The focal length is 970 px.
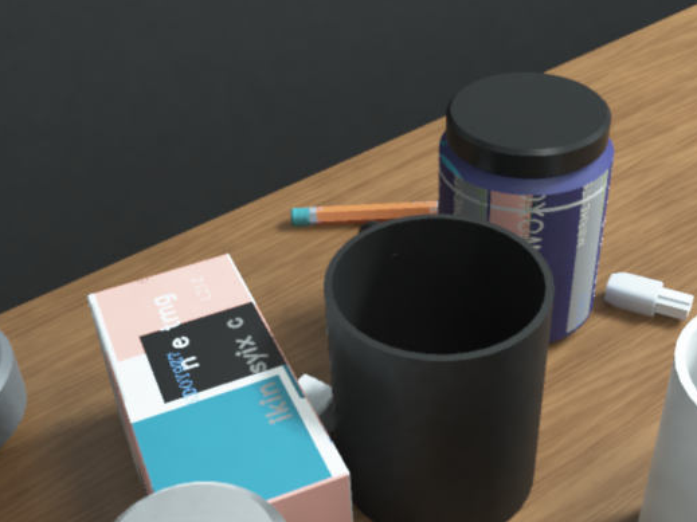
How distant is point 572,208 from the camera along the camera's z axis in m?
0.43

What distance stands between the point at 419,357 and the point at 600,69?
42.6 centimetres

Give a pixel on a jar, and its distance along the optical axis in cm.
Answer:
[535,175], 41.8 cm

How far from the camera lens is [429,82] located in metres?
1.05

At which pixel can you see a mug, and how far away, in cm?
(438, 412), 35.1 cm

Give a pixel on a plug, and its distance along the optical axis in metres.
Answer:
(646,297), 0.490 metres

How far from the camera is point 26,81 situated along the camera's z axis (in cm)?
76.6

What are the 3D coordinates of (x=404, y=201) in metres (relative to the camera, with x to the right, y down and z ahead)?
(0.033, -0.035, 0.583)

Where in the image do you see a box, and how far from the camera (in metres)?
(222,404), 0.360 metres

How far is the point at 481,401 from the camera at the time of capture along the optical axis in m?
0.35

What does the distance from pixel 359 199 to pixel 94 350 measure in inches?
7.31

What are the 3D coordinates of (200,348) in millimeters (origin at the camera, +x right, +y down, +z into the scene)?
(-58, 35, 384)

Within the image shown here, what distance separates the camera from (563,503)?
1.351ft

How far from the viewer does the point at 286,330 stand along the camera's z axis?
1.640 feet

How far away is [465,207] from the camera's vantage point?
44.0 cm

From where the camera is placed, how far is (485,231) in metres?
0.39

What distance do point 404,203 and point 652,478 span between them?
24.4 centimetres
